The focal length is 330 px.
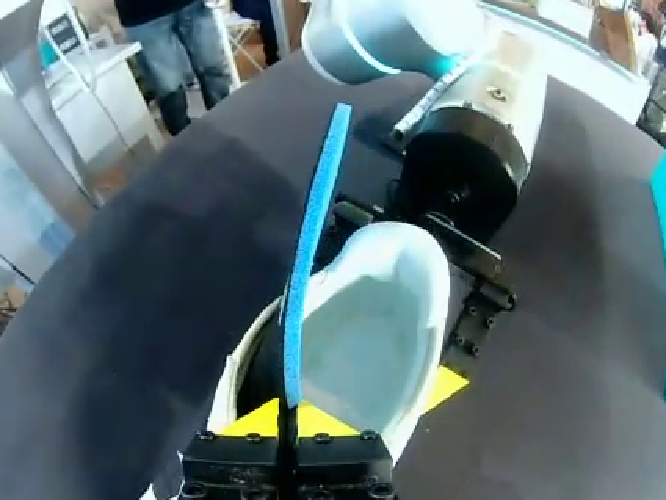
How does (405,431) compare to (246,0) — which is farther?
(246,0)

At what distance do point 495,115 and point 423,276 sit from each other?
16.1 centimetres

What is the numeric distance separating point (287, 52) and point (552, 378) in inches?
62.43

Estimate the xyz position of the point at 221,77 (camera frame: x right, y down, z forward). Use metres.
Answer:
(-0.464, -0.780, 1.265)

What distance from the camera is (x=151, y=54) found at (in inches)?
37.69

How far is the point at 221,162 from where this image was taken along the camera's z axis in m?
0.341

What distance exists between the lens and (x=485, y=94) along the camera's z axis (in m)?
0.216

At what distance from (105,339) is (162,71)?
1.223 metres

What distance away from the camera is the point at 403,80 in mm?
440

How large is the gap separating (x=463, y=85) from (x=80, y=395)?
1.327 ft

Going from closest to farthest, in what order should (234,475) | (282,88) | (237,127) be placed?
(234,475), (237,127), (282,88)

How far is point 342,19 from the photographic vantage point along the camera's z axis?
255 mm

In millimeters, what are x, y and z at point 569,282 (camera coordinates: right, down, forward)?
(221, 24, 247)

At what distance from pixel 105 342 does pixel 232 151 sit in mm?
243

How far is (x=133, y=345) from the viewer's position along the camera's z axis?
8.75 inches

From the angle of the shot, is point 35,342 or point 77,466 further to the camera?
point 35,342

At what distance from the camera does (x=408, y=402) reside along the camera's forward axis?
0.128 m

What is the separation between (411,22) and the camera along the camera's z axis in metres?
0.216

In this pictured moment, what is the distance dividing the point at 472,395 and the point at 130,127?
4.026 ft

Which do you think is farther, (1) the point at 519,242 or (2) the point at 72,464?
(1) the point at 519,242

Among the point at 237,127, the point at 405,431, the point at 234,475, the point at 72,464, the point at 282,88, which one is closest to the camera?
the point at 234,475

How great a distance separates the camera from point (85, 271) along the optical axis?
0.868 ft

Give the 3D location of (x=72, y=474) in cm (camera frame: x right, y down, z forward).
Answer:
(-20.3, 17.8, 15.4)
